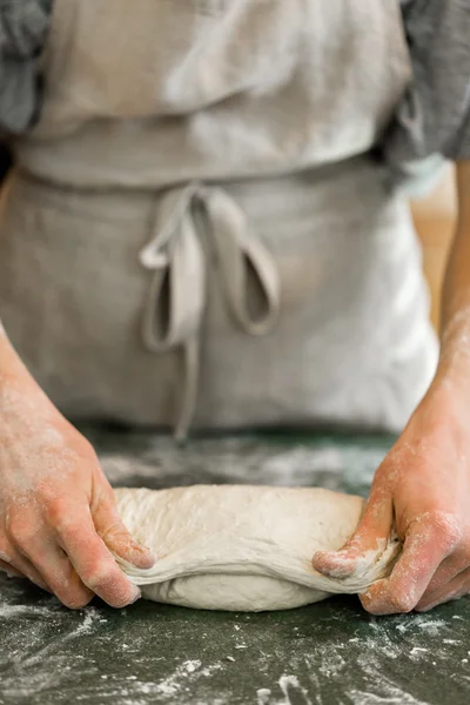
### How long do you think the raw bread dough at 244,544 is? [m]
I'd say 0.175 m.

### How far does the camera sit from the raw bread dough at 244,544? [m]
About 0.957 m from the camera.

